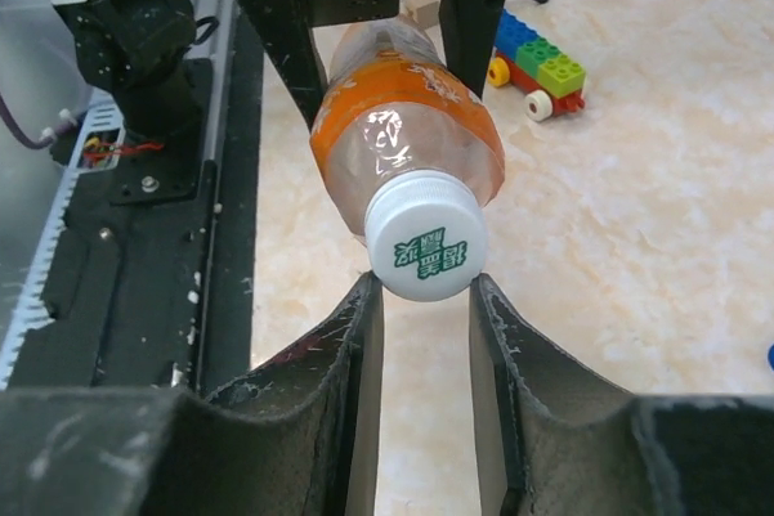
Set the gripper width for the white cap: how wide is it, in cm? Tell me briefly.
About 3.0 centimetres, judging by the image.
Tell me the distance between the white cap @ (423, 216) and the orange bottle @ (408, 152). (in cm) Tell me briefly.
The distance is about 2.6 centimetres.
